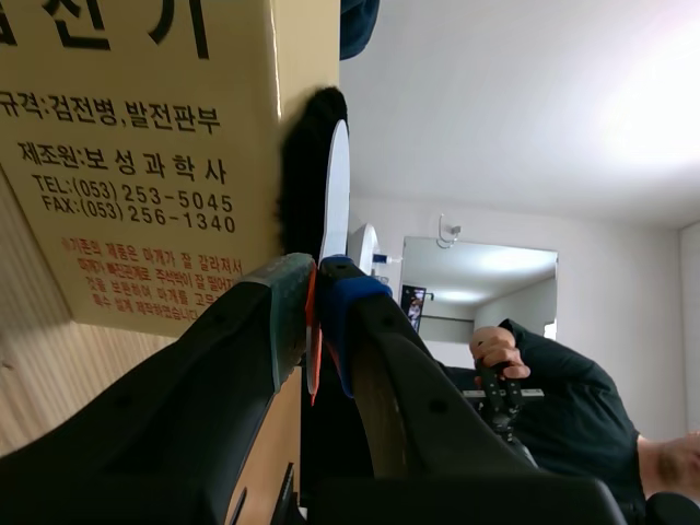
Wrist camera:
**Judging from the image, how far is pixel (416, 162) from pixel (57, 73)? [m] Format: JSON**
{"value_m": 2.13}

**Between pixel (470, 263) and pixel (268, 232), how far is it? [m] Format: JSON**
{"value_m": 2.91}

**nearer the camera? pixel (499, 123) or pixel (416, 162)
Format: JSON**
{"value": "pixel (499, 123)"}

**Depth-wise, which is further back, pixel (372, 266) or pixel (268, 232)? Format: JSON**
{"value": "pixel (372, 266)"}

